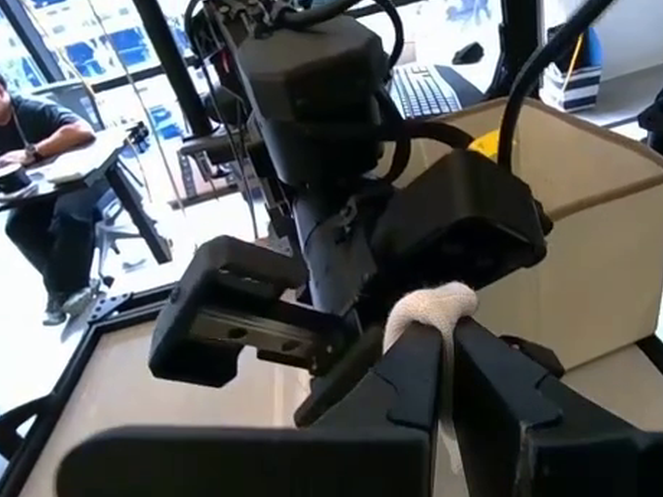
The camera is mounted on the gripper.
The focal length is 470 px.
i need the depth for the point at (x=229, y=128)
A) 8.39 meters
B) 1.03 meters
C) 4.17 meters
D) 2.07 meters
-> B
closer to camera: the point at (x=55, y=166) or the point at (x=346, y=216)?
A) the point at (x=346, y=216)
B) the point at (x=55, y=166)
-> A
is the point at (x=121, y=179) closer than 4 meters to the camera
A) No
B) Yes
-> B
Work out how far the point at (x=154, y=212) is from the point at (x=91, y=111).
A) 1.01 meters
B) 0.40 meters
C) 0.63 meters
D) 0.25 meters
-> C
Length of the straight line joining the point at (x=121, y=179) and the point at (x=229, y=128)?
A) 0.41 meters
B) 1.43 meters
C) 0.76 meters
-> B
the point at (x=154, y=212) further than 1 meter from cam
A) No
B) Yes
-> B
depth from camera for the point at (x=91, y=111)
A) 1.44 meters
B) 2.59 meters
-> B
